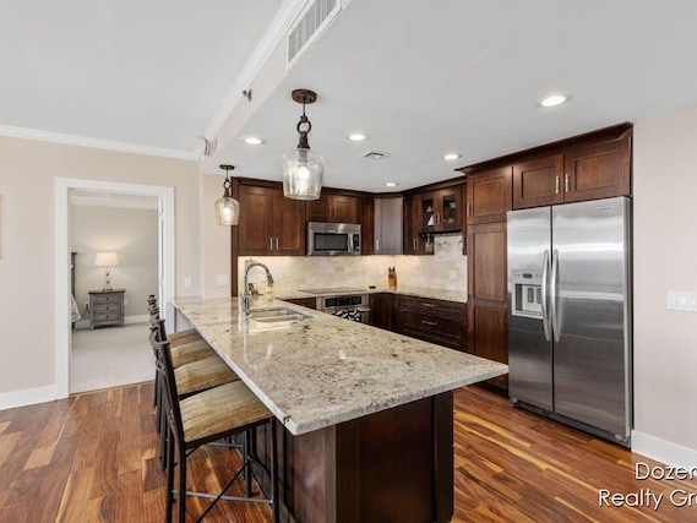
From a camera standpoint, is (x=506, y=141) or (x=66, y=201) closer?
(x=506, y=141)

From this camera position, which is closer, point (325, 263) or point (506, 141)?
point (506, 141)

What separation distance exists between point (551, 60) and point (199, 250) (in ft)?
11.9

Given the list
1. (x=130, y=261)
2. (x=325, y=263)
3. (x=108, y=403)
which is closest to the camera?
(x=108, y=403)

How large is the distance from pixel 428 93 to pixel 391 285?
135 inches

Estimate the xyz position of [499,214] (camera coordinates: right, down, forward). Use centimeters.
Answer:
(137, -42, 331)

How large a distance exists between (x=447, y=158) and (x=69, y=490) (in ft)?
11.6

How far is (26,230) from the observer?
3.43 m

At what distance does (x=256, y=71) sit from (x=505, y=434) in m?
2.96

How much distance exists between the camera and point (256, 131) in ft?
8.44

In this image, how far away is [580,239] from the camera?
2.63 metres

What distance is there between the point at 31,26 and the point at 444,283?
4.28 meters

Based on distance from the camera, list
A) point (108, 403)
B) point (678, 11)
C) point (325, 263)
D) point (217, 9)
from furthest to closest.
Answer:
point (325, 263), point (108, 403), point (217, 9), point (678, 11)

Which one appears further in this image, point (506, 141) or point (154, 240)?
point (154, 240)

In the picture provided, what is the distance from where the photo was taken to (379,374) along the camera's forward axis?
1.38 m

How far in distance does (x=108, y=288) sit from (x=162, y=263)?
4237 millimetres

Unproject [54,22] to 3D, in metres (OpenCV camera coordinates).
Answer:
(-1.43, -1.16, 1.86)

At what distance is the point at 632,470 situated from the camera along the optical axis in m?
2.20

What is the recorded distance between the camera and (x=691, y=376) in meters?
2.16

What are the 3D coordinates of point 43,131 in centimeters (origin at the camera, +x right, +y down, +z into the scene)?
(-274, -117, 344)

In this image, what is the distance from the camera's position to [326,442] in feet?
4.22

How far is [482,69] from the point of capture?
5.64 ft

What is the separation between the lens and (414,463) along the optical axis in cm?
145
